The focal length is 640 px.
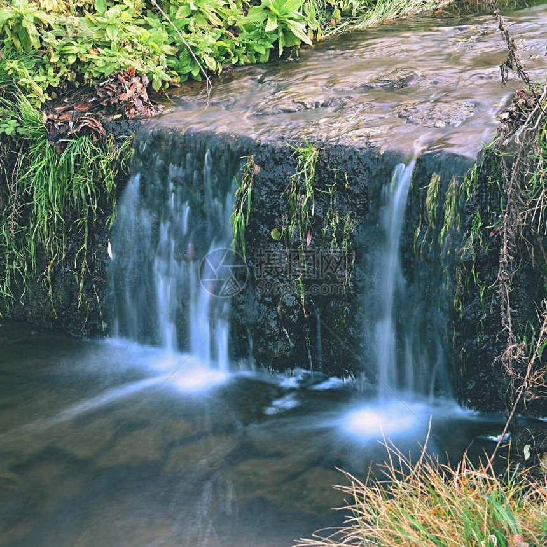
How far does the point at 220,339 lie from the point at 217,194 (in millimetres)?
1080

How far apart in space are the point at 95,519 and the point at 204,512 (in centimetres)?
57

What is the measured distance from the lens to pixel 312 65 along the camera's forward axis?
19.5 feet

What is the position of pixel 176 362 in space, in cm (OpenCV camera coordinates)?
(-74, 69, 493)

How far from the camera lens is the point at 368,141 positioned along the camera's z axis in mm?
4145

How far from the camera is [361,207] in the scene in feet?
13.5

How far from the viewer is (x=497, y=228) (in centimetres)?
359

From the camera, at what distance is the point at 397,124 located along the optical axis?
14.3 ft

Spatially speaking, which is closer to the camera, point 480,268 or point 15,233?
point 480,268

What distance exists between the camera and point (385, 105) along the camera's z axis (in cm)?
475

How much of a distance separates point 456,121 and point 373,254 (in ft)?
3.43

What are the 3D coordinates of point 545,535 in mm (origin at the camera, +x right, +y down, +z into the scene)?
(933, 898, 2207)

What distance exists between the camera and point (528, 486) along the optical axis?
3.14 m

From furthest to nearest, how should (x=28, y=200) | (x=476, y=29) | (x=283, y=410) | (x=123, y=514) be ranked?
(x=476, y=29) > (x=28, y=200) > (x=283, y=410) > (x=123, y=514)

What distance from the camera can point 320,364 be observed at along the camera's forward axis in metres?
4.51

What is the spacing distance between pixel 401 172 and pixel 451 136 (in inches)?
16.1

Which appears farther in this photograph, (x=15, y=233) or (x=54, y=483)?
(x=15, y=233)

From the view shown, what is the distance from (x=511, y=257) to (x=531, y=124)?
78 centimetres

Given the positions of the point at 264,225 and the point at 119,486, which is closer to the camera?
the point at 119,486

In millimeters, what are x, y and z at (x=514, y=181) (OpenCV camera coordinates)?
(1245, -474, 3318)

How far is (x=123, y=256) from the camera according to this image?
5.15m

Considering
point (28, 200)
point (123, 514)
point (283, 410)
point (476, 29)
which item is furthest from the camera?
point (476, 29)

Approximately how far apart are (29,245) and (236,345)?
78.2 inches
